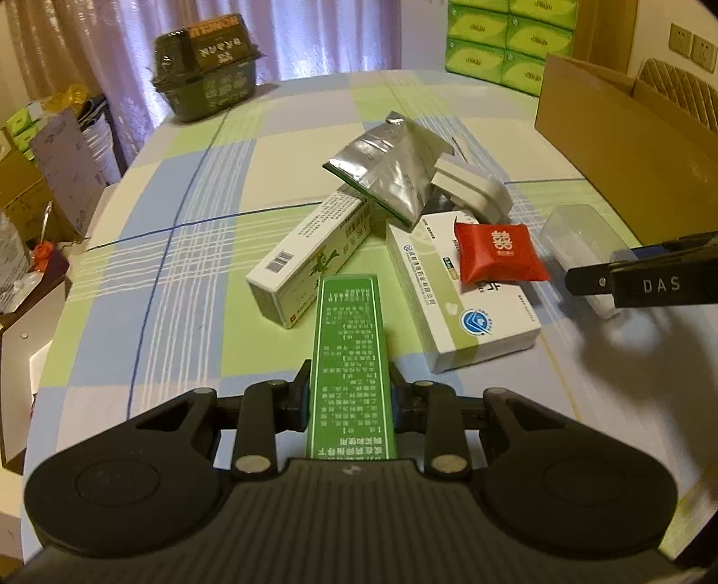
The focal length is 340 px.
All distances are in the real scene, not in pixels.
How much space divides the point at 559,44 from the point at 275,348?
2.257 ft

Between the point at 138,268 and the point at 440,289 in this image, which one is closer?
the point at 440,289

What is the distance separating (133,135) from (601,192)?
5.718 feet

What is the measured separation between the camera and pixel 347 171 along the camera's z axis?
0.24 m

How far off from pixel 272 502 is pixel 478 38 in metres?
0.76

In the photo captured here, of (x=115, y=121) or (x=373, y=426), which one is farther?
(x=115, y=121)

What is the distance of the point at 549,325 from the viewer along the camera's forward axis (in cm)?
20.9

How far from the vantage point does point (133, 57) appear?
37.44 inches

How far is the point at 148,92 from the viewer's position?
110.5 cm

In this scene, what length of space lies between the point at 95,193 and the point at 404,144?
126.6 cm

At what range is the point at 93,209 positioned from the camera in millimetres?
931

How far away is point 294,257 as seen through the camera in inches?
8.33

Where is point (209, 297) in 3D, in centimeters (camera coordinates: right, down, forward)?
(-11.0, 0.8, 24.4)

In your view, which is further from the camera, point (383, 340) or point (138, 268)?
point (138, 268)

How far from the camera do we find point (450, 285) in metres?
0.20

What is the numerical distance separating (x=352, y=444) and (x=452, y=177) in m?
0.22

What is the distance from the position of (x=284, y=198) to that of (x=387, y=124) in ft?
0.40

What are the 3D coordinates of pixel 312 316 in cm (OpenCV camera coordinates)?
(-2.7, 2.0, 22.8)

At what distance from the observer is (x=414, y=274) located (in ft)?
0.70

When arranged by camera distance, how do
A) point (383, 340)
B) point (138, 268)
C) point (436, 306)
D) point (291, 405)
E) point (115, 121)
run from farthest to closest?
1. point (115, 121)
2. point (138, 268)
3. point (436, 306)
4. point (383, 340)
5. point (291, 405)

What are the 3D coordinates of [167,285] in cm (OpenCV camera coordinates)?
(-15.7, -0.2, 25.5)

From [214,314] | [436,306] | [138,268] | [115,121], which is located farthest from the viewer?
[115,121]

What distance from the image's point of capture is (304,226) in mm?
231
